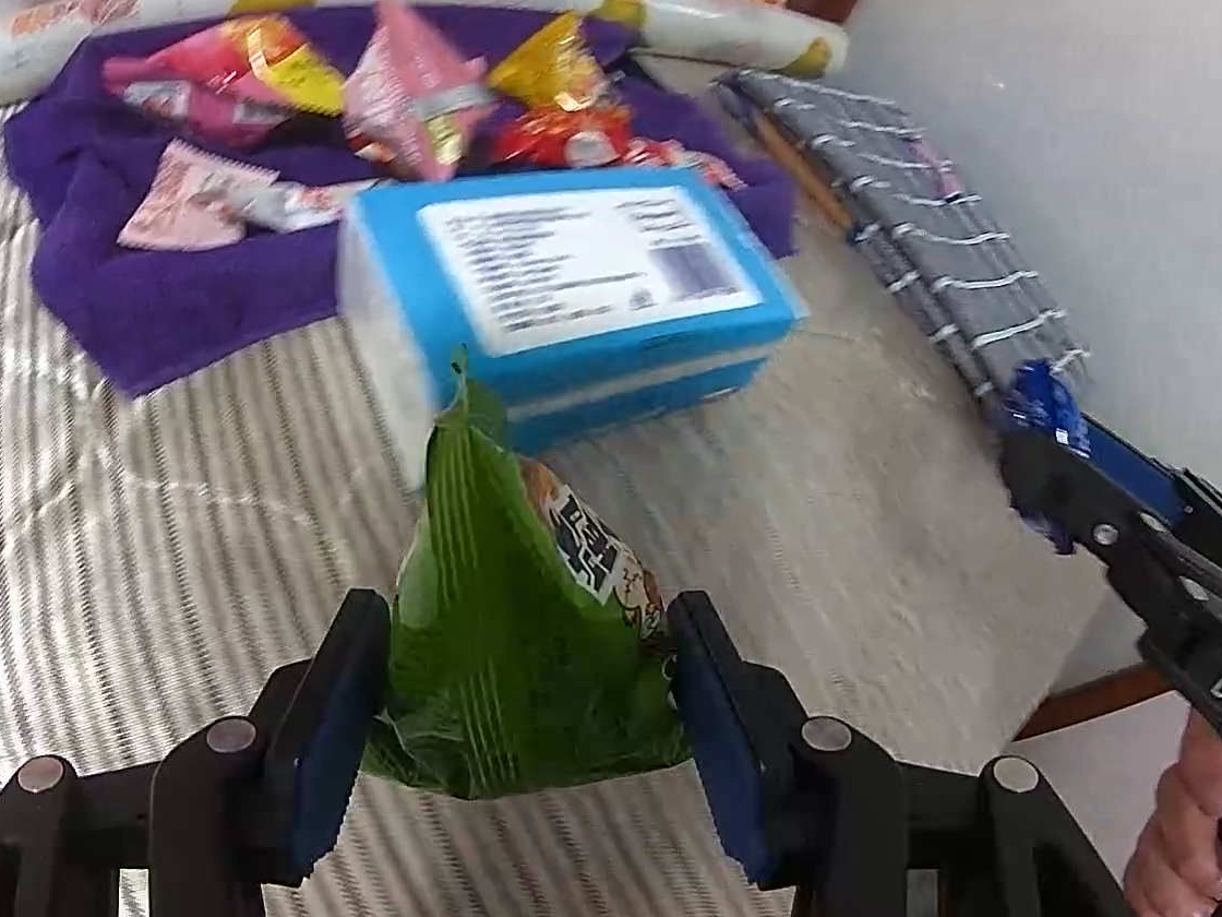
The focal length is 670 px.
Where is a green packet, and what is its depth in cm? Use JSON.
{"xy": [528, 669], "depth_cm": 9.6}
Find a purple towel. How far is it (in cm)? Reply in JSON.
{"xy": [153, 320], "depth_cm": 20.1}
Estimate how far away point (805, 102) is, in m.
0.43
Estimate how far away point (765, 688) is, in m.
0.08
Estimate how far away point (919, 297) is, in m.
0.37
